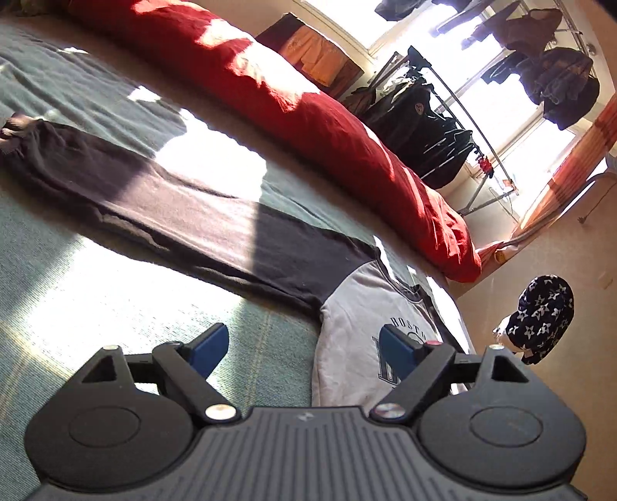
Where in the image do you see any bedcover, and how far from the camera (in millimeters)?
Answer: (x=96, y=308), 160 mm
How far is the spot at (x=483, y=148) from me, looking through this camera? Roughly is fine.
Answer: 2152 mm
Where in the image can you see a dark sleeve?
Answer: (x=185, y=215)
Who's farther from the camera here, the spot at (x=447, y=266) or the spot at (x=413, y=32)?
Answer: the spot at (x=413, y=32)
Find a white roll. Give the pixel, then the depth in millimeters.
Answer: white roll not found
